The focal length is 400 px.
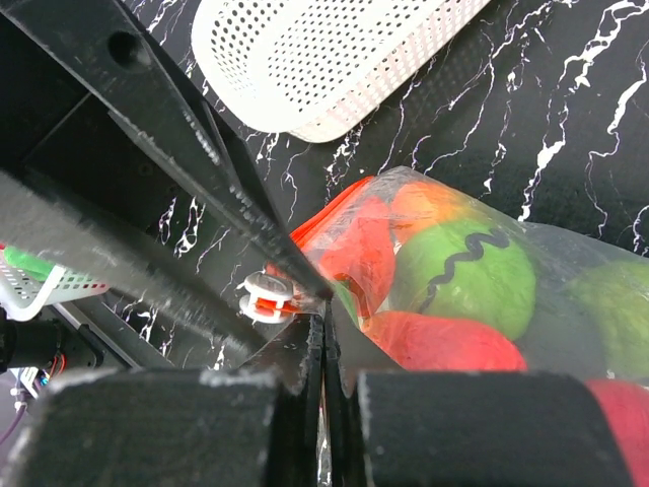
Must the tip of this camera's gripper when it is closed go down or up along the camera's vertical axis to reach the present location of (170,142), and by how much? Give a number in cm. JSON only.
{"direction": "up", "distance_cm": 4.6}

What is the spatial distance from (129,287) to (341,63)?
1.338ft

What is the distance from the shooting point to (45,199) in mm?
94

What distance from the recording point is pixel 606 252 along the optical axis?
302 mm

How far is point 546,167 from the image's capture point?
0.334 metres

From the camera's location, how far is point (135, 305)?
1.665ft

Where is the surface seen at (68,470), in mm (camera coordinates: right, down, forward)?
(-19, 17, 29)

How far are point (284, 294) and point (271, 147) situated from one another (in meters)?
0.378

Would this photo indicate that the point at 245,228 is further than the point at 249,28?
No

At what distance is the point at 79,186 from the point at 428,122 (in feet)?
1.092

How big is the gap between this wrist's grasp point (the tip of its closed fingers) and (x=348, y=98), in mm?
260

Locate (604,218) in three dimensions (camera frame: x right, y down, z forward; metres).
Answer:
(0.217, -0.023, 0.308)

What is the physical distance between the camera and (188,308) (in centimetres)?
10.5

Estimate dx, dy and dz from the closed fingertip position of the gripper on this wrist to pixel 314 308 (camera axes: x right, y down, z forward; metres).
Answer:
(-0.002, -0.001, -0.028)

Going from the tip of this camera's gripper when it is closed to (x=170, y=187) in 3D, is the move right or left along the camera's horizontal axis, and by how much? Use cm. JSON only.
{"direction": "left", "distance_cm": 5.9}

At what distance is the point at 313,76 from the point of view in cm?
45.4

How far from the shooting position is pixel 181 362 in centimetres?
45.7

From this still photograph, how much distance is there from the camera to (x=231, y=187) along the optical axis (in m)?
0.105

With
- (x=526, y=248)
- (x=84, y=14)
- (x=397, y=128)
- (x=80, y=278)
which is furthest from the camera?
(x=80, y=278)

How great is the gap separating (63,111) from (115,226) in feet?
0.120

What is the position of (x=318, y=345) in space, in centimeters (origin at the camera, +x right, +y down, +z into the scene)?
(-0.2, 2.3, 9.3)

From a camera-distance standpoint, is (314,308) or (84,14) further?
(314,308)

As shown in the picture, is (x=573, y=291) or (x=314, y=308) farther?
(x=573, y=291)

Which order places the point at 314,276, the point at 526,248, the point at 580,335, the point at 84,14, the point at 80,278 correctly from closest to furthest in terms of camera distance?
the point at 84,14
the point at 314,276
the point at 580,335
the point at 526,248
the point at 80,278

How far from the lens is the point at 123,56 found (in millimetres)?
94

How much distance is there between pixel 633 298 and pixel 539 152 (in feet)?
0.446
